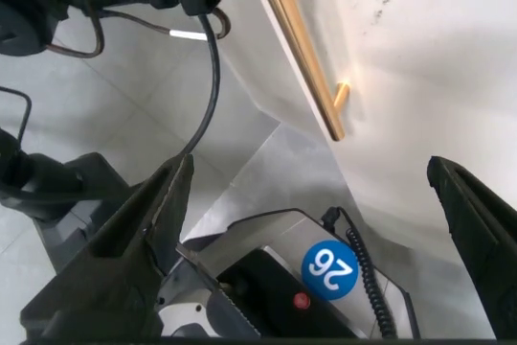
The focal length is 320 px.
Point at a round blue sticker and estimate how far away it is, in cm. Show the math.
Location: (330, 264)
Edges: (310, 289), (351, 249)
Size in the image = sqrt((351 - 310)**2 + (289 - 249)**2) = 57 px
Real size ~ 11.4 cm
Distance = focal length * real size / size in the image = 320 * 11.4 / 57 = 64.0 cm
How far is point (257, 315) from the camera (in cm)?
59.4
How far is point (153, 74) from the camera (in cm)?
64.2
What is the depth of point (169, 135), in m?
0.740
